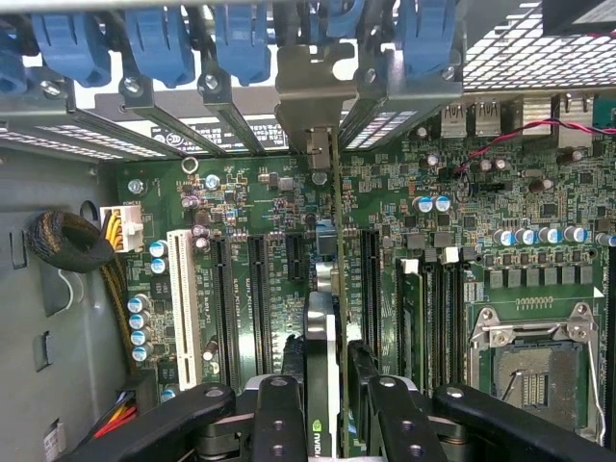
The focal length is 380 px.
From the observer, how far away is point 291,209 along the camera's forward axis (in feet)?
0.69

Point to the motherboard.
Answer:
(290, 261)

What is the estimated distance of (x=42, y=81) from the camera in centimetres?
9.4

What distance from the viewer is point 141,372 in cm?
20.8

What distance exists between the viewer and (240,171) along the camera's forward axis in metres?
0.21

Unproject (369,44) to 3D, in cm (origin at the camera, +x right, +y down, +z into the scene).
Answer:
(1.6, -4.8, 9.5)

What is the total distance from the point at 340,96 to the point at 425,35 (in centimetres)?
2.6

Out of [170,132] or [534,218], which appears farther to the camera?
[534,218]

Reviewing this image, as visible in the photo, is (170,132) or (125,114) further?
(170,132)

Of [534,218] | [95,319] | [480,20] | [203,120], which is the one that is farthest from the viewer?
[534,218]

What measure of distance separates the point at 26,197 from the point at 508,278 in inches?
9.35

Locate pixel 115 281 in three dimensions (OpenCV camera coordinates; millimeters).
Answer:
(-103, 25, 203)

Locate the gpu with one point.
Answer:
(322, 332)

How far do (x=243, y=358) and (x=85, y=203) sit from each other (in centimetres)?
11.7

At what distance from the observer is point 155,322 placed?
0.692 feet

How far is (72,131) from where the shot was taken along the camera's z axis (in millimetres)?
120

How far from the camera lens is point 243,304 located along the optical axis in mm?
212

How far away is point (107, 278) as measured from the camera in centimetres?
19.8

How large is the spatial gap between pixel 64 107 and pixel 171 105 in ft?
0.09
